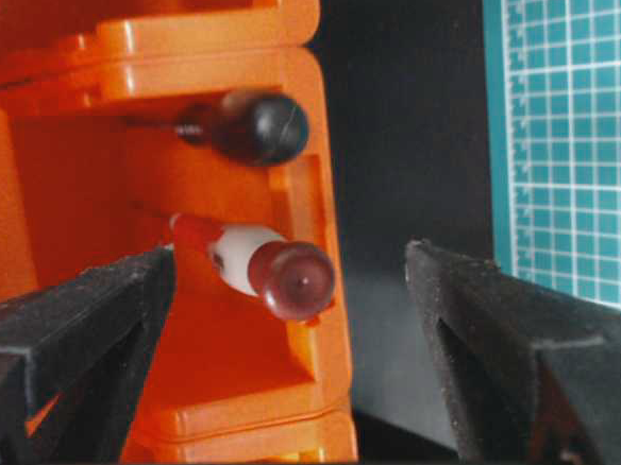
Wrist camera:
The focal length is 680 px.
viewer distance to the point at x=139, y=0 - 0.291 m
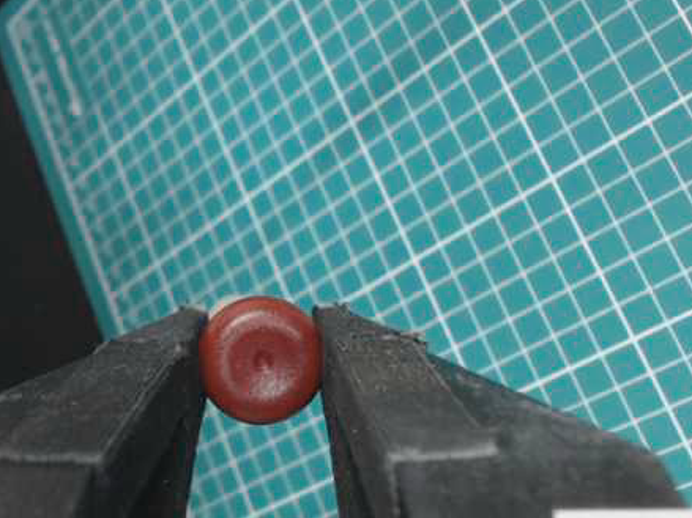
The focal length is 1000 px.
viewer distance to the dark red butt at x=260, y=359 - 0.144 m
